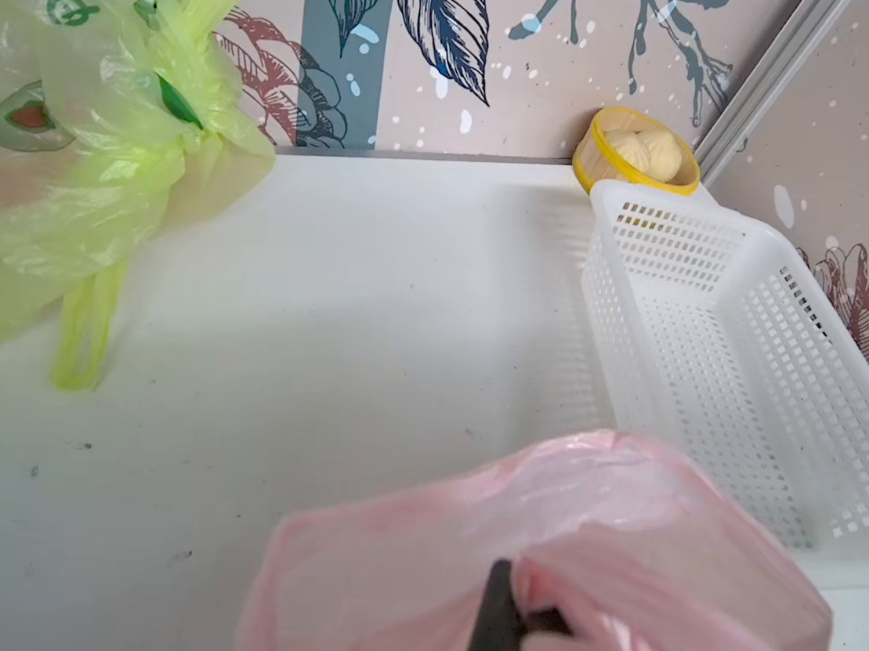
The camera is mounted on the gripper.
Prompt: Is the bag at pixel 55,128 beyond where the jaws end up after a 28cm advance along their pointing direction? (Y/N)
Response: N

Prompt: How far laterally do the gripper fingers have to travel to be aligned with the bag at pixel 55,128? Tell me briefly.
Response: 22.5cm left, roughly.

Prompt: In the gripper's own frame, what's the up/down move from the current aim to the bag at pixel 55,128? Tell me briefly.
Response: Go 3.4cm up.

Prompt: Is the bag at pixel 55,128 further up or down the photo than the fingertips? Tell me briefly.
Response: The bag at pixel 55,128 is further up in the photo.

